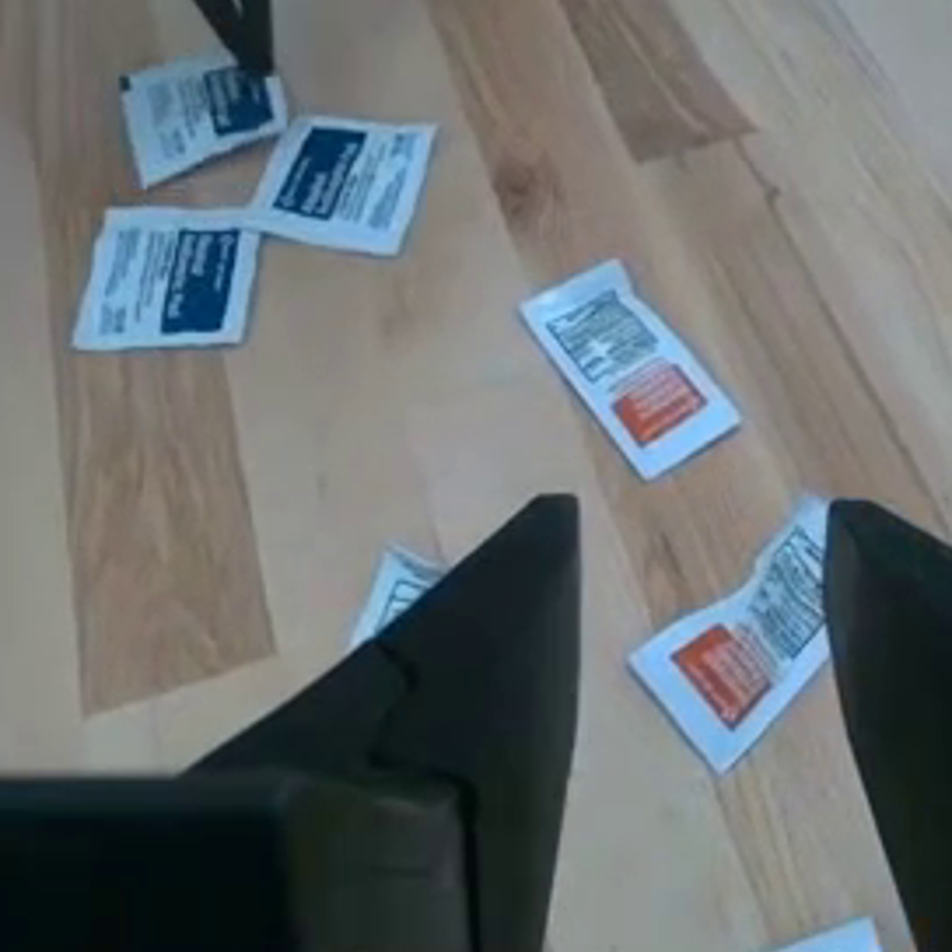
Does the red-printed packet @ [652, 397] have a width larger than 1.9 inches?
No.
